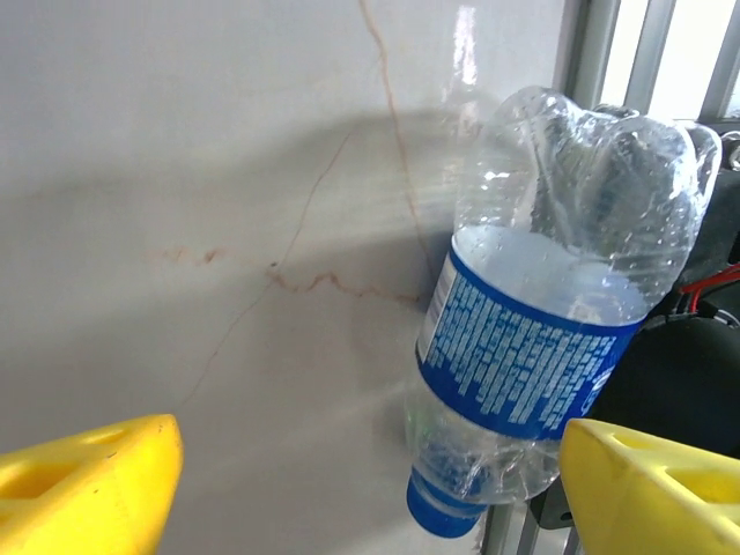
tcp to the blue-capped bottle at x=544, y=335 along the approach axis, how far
0.023m.

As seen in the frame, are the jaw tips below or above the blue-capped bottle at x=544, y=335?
Below.

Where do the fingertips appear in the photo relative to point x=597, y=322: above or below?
Below.

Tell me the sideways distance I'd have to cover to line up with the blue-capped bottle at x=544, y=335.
Right: 0.041m.

